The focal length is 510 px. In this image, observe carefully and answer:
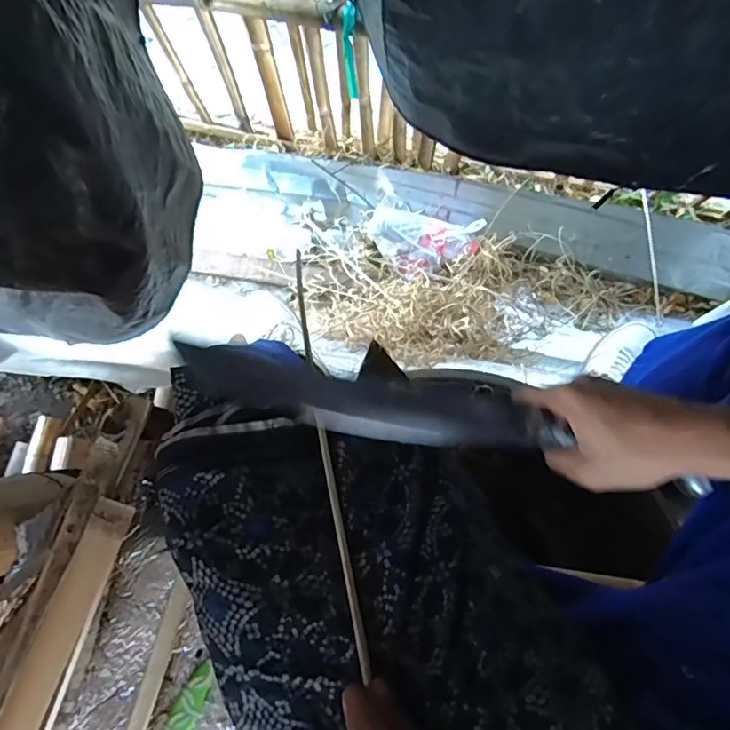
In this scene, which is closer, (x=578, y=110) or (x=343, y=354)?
(x=578, y=110)

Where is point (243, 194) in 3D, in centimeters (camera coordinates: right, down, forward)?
(-26.9, -37.8, 113.4)

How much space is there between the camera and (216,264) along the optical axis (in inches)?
43.23

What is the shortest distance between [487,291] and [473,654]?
2.676 ft

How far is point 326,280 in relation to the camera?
1079 mm

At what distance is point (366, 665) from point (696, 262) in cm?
104.9

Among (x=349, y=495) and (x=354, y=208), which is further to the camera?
(x=354, y=208)

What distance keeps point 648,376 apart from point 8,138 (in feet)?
2.437

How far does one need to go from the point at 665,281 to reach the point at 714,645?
0.921 metres

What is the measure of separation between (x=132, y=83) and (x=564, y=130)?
0.481 metres

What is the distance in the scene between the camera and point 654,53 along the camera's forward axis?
0.468 m

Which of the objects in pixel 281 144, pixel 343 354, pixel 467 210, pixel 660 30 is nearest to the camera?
pixel 660 30

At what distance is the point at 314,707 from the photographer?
0.306 m

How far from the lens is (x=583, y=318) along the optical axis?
106.0 centimetres

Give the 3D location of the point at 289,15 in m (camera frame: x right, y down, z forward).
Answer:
(-0.117, -0.543, 0.793)

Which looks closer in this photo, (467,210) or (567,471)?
(567,471)

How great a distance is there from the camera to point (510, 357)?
1012mm

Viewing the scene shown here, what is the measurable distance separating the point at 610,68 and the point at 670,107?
92 mm

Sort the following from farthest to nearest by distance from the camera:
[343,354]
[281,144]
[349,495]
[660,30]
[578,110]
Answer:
1. [281,144]
2. [343,354]
3. [578,110]
4. [660,30]
5. [349,495]

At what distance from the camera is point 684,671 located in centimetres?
32.6

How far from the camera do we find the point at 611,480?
0.344 meters

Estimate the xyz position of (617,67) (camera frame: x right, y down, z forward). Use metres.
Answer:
(0.240, -0.283, 0.486)

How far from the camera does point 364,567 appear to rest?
33.4 centimetres
